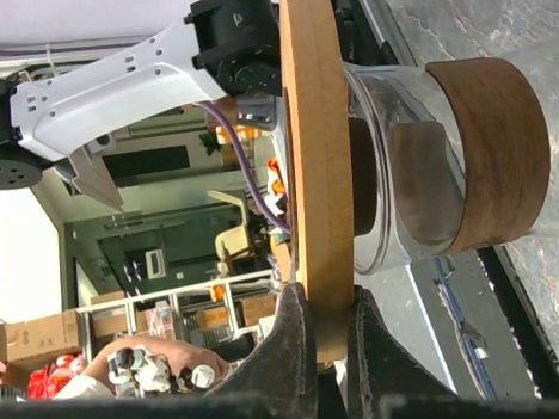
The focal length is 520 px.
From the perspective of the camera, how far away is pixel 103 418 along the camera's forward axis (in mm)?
35

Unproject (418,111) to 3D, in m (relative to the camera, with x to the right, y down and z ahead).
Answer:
(0.042, -0.029, 0.151)

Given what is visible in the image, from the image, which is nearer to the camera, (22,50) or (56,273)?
(22,50)

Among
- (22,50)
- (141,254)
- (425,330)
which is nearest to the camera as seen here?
(425,330)

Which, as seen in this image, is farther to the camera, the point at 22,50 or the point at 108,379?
the point at 108,379

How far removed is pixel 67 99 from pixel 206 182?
17.198ft

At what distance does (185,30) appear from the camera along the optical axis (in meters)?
0.477

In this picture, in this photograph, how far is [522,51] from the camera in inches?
10.51

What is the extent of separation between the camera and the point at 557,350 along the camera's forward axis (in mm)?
278

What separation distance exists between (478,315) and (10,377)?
13.260ft

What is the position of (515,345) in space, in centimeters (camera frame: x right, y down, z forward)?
(15.6, 9.0, 31.9)

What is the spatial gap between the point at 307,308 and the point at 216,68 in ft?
1.247

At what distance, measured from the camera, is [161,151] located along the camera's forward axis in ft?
18.680

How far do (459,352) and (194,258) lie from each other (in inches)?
199.14

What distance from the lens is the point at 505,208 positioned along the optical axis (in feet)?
0.511

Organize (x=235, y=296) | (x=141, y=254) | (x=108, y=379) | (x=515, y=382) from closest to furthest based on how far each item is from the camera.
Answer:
1. (x=515, y=382)
2. (x=108, y=379)
3. (x=235, y=296)
4. (x=141, y=254)

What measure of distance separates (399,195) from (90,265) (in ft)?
17.494

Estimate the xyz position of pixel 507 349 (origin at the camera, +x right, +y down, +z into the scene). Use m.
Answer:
(0.155, 0.095, 0.329)

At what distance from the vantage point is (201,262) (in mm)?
5341

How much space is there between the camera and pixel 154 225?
537.9cm

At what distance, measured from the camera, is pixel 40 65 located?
0.822 metres

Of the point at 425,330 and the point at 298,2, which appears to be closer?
the point at 298,2

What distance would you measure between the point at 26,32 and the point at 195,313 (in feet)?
10.757
